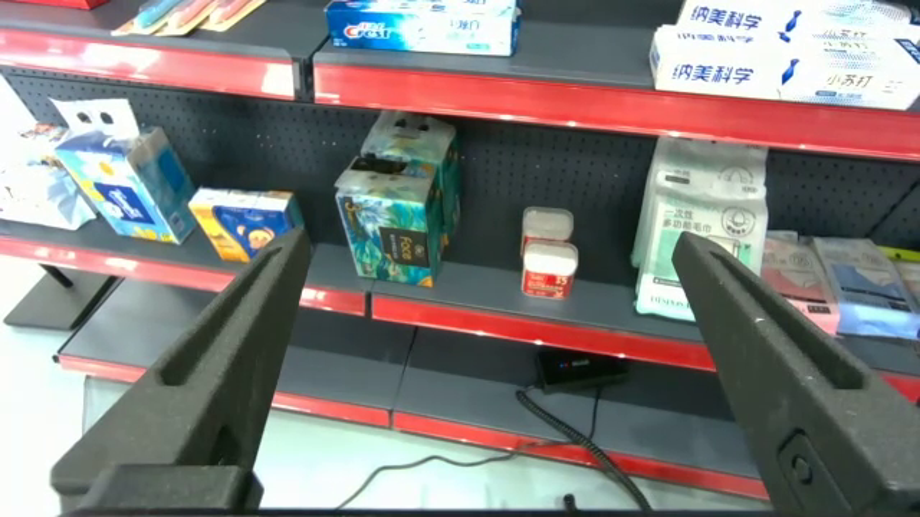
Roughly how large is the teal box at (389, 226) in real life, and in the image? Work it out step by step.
True size: about 18.9 cm
Edge pixels: (389, 161), (389, 280)
Size in the image = 280 - 161 = 119 px
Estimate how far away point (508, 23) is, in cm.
45.8
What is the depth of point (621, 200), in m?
0.85
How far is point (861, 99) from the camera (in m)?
0.41
